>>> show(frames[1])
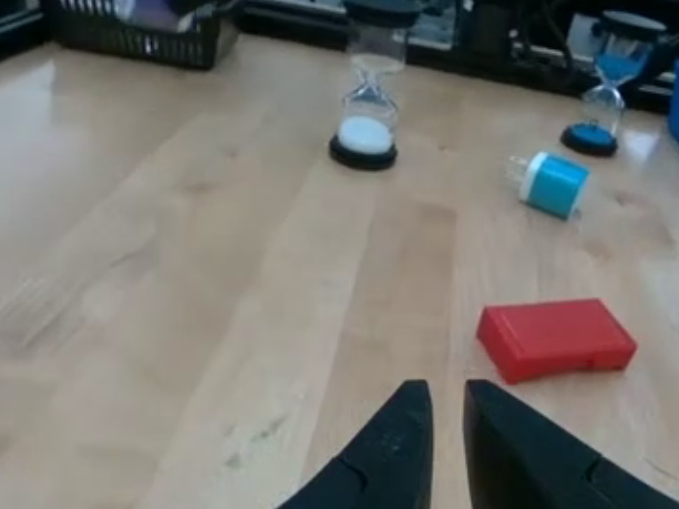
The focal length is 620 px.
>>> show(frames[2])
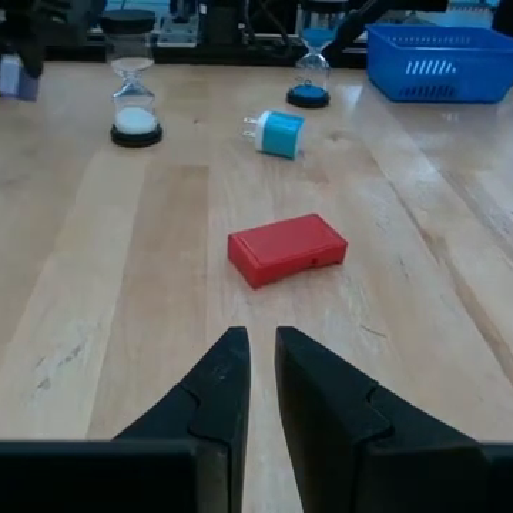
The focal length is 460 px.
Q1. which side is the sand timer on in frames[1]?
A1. Right

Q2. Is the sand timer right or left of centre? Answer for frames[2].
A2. Left

